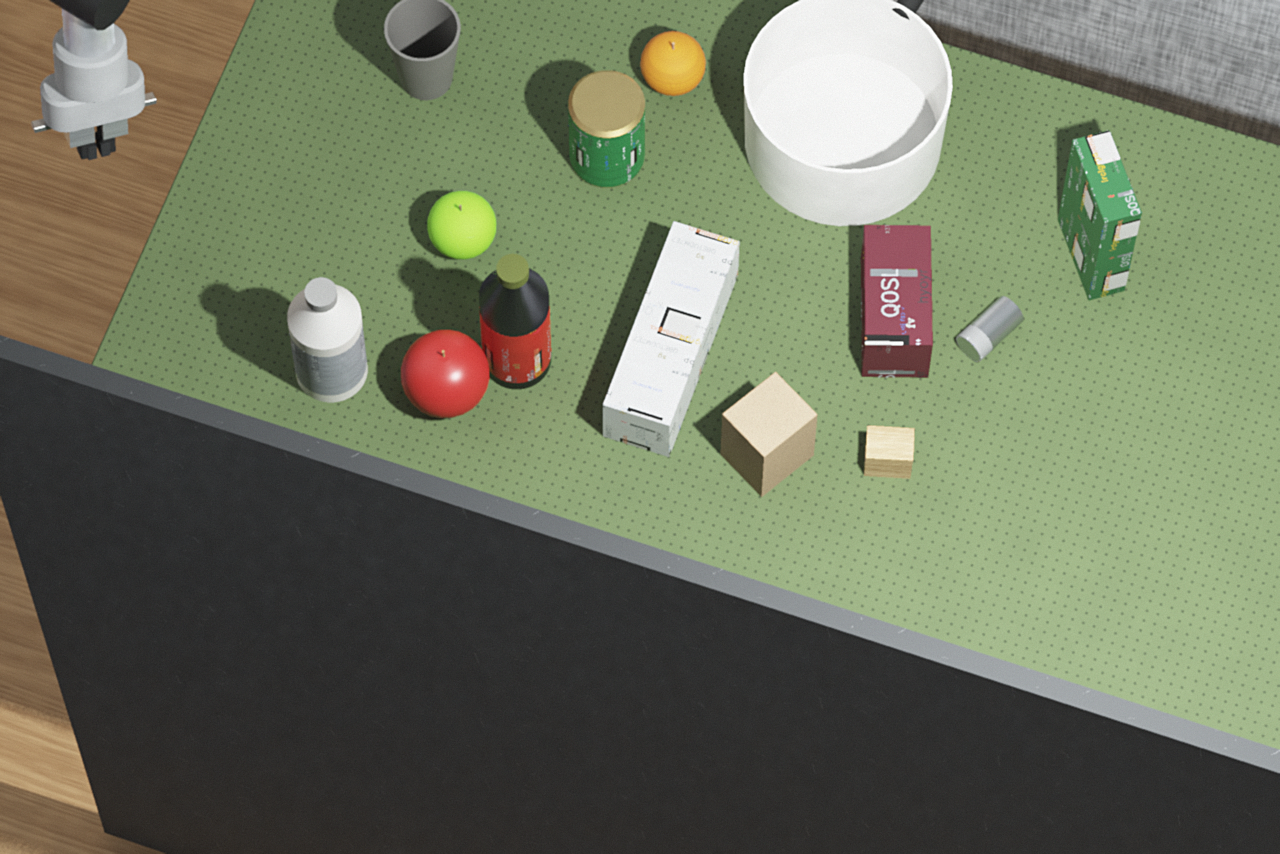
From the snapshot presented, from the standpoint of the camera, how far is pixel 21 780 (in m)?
5.069

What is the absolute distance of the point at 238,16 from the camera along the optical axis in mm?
5489

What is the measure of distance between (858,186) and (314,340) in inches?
21.54

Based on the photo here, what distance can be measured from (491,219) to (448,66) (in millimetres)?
168

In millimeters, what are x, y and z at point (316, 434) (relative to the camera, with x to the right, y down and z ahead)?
(-309, 7, 4302)

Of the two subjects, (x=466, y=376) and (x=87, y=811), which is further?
(x=87, y=811)

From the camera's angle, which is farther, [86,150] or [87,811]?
[87,811]

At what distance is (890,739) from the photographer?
3.979m

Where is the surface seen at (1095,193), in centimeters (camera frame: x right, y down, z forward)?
(42.8, -21.9, 422.7)

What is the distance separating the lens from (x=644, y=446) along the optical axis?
4.289m

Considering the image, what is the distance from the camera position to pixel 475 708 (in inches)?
168.24

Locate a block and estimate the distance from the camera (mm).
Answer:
[889, 452], 4249 mm

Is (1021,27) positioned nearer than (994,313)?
No

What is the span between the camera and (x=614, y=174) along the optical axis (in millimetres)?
4388

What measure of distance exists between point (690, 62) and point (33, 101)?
4.229ft

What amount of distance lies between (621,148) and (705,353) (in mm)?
216

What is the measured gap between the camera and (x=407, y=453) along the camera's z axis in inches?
169.04

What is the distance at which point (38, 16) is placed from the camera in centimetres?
548.9
